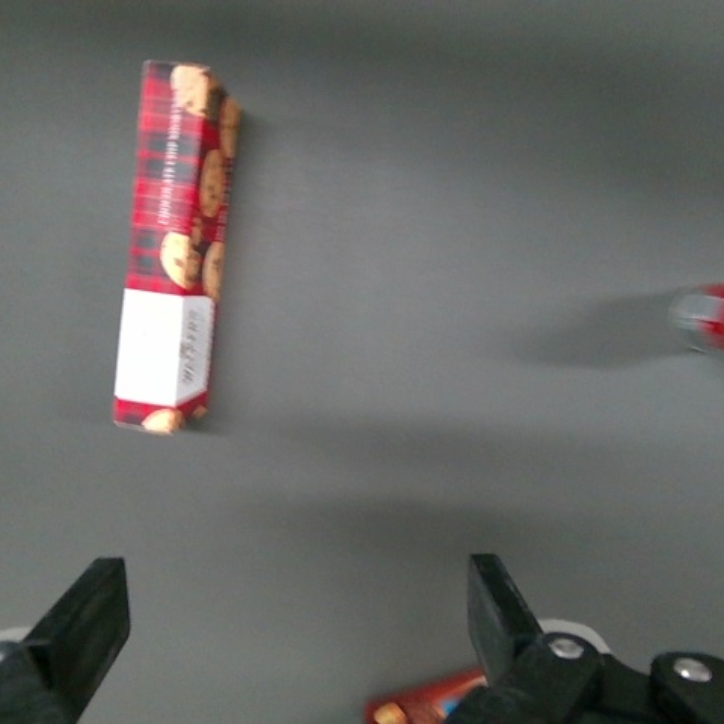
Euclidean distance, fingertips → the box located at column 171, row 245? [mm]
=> 277 millimeters
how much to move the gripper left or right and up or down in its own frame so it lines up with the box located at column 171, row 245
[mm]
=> left 95 millimeters, up 96 millimeters
